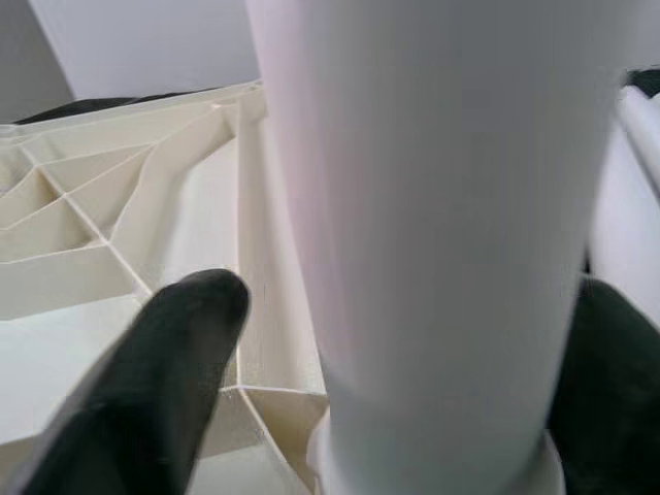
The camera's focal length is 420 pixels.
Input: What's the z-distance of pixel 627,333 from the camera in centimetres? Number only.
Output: 6.2
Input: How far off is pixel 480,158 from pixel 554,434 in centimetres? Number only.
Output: 4.5
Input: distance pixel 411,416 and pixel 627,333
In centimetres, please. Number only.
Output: 3.5
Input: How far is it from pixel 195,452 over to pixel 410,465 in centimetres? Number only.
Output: 3.6
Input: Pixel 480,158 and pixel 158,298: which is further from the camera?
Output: pixel 158,298
